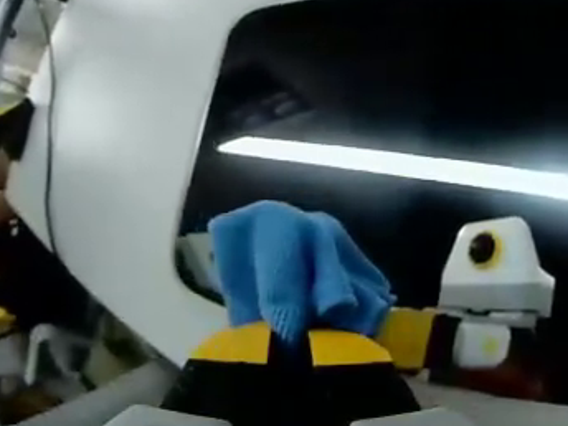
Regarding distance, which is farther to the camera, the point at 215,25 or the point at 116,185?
the point at 116,185

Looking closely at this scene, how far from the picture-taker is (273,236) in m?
0.119

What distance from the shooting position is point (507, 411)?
3.65 inches

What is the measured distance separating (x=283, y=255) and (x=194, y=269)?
77 mm

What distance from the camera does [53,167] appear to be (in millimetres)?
318

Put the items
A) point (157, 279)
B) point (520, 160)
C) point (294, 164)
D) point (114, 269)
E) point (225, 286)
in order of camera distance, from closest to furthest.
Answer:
point (520, 160)
point (225, 286)
point (294, 164)
point (157, 279)
point (114, 269)

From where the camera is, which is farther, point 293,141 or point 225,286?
point 293,141

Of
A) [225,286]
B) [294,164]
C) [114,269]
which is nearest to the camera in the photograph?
[225,286]

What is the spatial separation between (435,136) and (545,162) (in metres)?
0.043

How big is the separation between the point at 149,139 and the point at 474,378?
0.734ft

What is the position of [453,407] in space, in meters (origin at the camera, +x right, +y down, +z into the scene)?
(0.063, 0.074, 0.105)

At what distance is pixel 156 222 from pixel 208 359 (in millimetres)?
136

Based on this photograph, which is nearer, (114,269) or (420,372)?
(420,372)

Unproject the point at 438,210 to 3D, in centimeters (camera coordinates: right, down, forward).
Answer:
(5.4, 0.0, 11.5)

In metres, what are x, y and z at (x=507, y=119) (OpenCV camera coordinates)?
(0.080, -0.030, 0.102)

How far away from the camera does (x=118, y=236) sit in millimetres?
225

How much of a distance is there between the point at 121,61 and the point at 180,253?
0.196 metres

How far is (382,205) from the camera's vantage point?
4.97 inches

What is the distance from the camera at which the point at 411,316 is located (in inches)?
4.41

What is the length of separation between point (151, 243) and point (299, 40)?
14.5 cm

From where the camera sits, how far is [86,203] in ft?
0.848

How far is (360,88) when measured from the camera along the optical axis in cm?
13.6

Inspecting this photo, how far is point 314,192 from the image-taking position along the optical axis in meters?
0.142
